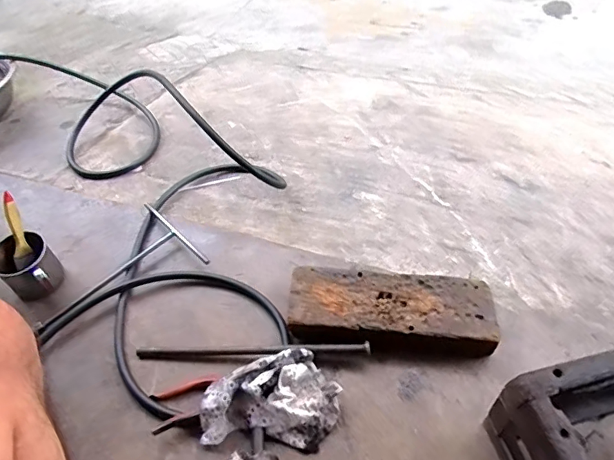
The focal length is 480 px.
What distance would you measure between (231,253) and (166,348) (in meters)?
0.20

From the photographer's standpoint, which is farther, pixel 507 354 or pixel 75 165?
pixel 75 165

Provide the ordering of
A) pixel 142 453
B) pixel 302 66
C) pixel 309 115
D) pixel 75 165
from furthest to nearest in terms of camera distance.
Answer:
pixel 302 66, pixel 309 115, pixel 75 165, pixel 142 453

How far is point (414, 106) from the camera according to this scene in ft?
4.28

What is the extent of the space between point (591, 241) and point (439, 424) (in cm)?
46.6

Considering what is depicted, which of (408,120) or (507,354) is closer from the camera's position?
(507,354)

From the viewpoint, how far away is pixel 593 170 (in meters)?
1.04

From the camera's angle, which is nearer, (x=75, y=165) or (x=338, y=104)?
(x=75, y=165)

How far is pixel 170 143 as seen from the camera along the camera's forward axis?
1.07m

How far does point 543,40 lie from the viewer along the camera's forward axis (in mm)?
1772

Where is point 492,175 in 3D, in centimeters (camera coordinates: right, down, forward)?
(38.3, -11.3, 101.7)

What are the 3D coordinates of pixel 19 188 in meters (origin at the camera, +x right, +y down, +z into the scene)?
(-0.588, -0.085, 0.965)

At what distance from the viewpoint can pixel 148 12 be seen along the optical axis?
73.90 inches

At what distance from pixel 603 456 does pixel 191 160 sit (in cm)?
87.6

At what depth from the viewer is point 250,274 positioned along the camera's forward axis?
0.82m

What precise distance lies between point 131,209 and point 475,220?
65.2 centimetres

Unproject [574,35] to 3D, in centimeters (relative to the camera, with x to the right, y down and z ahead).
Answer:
(97.7, -71.2, 180.4)

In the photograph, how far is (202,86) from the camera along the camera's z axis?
52.10 inches

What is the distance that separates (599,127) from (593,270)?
54.6cm

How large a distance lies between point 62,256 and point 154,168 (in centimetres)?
27.2

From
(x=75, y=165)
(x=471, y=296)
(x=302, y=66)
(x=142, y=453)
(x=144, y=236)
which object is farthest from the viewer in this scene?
(x=302, y=66)

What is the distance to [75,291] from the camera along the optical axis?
2.594 feet

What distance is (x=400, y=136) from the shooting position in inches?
44.59
